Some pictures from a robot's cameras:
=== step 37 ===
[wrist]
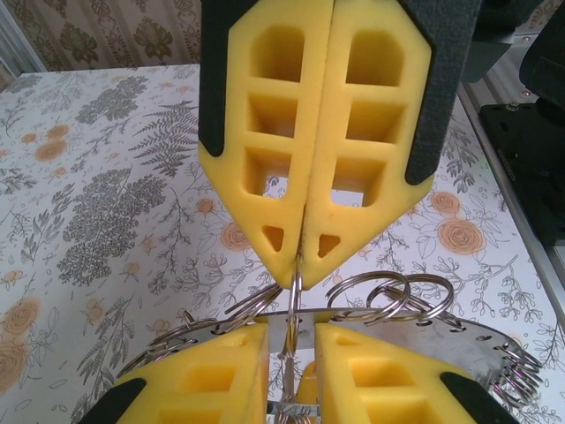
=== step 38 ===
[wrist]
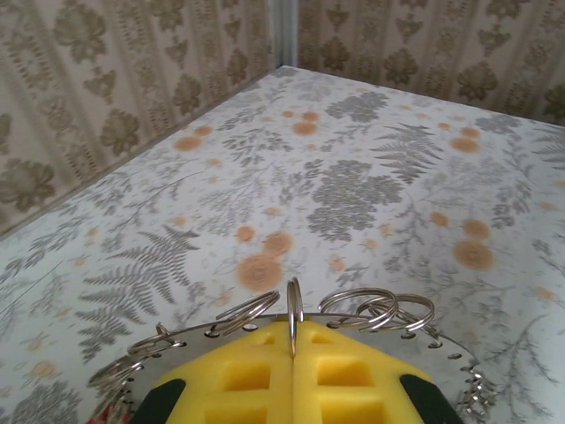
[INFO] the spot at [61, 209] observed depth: 0.414 meters
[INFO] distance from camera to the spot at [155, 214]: 0.406 meters
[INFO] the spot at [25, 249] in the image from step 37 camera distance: 0.343 meters
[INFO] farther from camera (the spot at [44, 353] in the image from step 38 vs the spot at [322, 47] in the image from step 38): the spot at [322, 47] in the image from step 38
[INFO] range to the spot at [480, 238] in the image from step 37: 0.307 meters
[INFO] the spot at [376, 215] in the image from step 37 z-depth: 0.074 meters
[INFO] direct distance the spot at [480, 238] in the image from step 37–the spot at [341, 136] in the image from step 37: 0.291 meters
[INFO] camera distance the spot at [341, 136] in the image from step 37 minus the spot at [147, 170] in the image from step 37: -0.335 meters
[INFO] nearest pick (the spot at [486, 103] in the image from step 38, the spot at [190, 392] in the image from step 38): the spot at [190, 392] in the image from step 38
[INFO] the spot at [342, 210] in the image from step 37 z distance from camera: 0.075 meters
